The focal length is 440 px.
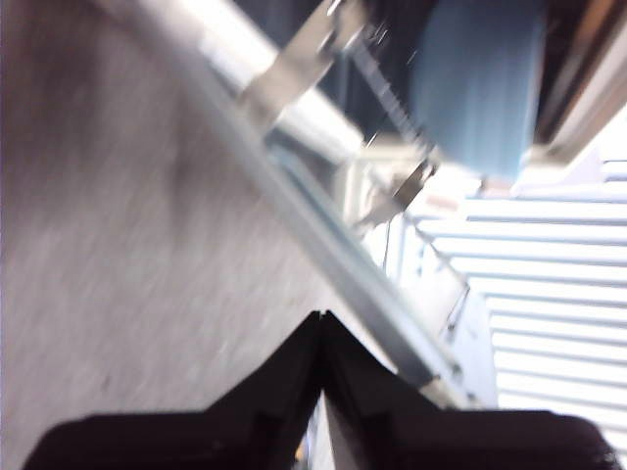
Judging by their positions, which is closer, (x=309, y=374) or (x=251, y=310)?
(x=309, y=374)

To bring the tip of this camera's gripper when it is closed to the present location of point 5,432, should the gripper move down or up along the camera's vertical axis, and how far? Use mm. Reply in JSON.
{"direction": "down", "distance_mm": 37}

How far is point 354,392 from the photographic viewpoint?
8.4 cm

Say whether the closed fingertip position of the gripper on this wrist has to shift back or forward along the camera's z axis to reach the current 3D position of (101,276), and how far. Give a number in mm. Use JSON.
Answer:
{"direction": "forward", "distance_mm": 61}

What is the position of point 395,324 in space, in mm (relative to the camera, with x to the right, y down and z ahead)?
(20, 24, 118)

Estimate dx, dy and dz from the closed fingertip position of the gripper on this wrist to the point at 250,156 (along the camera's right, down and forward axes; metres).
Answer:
(-0.021, -0.052, 0.003)

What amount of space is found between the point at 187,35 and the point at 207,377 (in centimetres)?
18.3

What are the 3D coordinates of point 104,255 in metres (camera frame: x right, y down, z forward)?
(-0.089, 0.008, 0.185)

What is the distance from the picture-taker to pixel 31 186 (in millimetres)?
153

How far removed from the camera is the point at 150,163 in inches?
8.10

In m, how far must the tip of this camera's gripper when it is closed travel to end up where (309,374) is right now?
0.026

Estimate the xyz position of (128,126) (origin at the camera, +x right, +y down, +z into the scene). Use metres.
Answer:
(-0.082, -0.047, 0.192)

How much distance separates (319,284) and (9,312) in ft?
0.984

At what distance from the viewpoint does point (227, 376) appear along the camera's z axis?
28.1 cm

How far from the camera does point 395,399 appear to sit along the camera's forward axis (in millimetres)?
82

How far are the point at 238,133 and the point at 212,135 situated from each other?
0.122 meters

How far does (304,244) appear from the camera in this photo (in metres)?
0.119

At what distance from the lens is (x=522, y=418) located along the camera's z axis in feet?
0.183

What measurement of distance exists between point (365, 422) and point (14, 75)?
0.154 metres

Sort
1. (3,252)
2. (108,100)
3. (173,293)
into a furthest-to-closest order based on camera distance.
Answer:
1. (173,293)
2. (108,100)
3. (3,252)

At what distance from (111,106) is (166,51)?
39mm

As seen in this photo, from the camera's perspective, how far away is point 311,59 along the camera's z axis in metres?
0.185

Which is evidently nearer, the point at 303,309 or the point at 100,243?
the point at 100,243

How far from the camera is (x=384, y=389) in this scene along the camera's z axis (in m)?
0.086

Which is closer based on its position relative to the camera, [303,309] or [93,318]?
[93,318]

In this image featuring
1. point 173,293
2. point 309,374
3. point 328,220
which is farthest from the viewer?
point 173,293

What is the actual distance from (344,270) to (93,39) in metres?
0.138
